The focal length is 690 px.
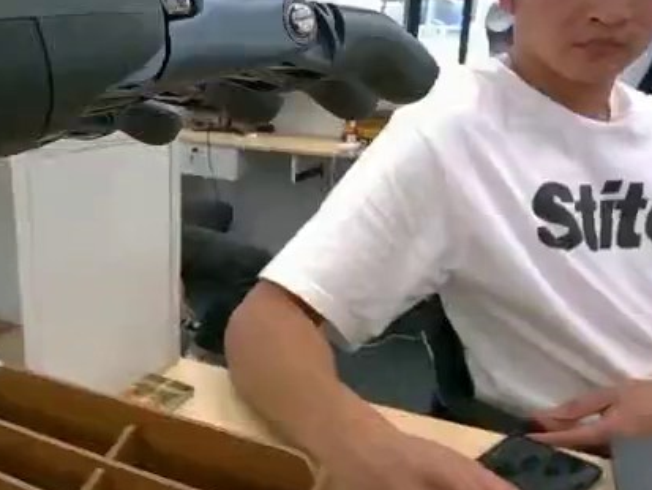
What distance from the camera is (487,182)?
0.696 metres

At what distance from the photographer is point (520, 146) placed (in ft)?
2.321

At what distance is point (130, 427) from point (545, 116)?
540 millimetres

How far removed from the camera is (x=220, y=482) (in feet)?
1.050

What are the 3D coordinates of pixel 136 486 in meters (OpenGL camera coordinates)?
(-0.086, -0.110, -0.300)

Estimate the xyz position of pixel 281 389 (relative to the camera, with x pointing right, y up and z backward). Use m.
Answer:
(-0.036, -0.116, -0.543)

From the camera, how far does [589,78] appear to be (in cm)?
69.3

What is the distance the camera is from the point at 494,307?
0.727 meters

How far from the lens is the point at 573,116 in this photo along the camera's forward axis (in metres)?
0.709

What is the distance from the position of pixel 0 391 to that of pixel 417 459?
0.252m

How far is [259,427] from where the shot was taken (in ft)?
1.867

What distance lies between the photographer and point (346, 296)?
65.9 centimetres

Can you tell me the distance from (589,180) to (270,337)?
1.182ft

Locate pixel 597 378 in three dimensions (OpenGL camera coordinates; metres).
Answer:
(0.271, -0.135, -0.716)

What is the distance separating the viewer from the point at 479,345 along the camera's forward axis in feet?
2.459
